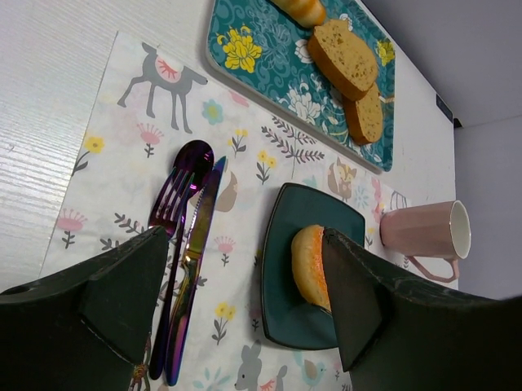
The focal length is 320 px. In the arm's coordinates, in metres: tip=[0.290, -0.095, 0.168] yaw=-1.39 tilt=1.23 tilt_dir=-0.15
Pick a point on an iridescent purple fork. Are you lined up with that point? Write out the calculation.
Iridescent purple fork: at (168, 204)
Spot straight below the gripper: (123, 248)
Offset right in the picture ≈ 0.033 m
Offset up in the picture ≈ 0.039 m
Picture right, in the arm's axes = (cos(yaw), sin(yaw)) = (cos(-1.39), sin(-1.39)) = (0.180, -0.984)
Picture up, in the arm's axes = (-sin(yaw), cos(yaw)) = (0.984, 0.180)
Move = offset right × picture right + offset up × picture up = 0.033 × (0.180, -0.984) + 0.039 × (0.984, 0.180) = (0.044, -0.025) m
Goal = tip + move = (0.290, -0.095) + (0.044, -0.025) = (0.334, -0.120) m
Length of the move = √(0.044² + (-0.025)²) = 0.051 m
Lined up (within 0.02 m)? 0.051 ≥ 0.02, so no
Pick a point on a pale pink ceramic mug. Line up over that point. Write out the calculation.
Pale pink ceramic mug: at (420, 233)
Spot straight below the gripper: (123, 248)
Offset right in the picture ≈ 0.392 m
Offset up in the picture ≈ 0.035 m
Picture right, in the arm's axes = (cos(yaw), sin(yaw)) = (cos(-1.39), sin(-1.39)) = (0.180, -0.984)
Picture up, in the arm's axes = (-sin(yaw), cos(yaw)) = (0.984, 0.180)
Move = offset right × picture right + offset up × picture up = 0.392 × (0.180, -0.984) + 0.035 × (0.984, 0.180) = (0.105, -0.379) m
Goal = tip + move = (0.290, -0.095) + (0.105, -0.379) = (0.395, -0.474) m
Length of the move = √(0.105² + (-0.379)²) = 0.393 m
Already lined up (within 0.02 m)? 0.393 ≥ 0.02, so no
